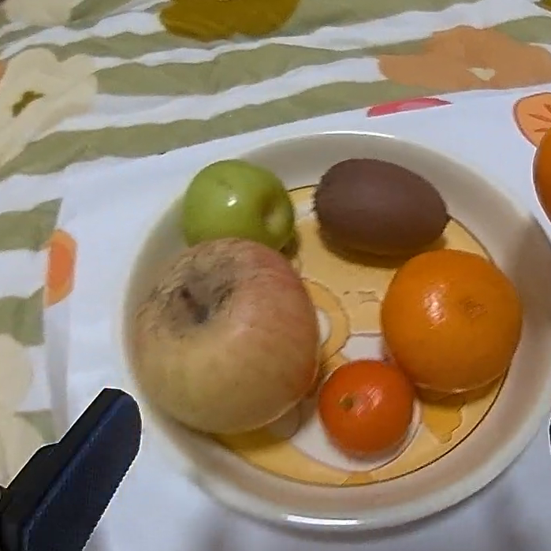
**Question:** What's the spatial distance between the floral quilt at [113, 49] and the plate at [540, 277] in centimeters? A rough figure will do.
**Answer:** 75

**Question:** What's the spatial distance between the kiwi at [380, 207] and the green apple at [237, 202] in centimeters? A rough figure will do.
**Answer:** 6

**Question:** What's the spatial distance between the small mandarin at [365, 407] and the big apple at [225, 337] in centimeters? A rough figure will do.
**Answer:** 5

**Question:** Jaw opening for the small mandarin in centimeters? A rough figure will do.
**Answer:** 4

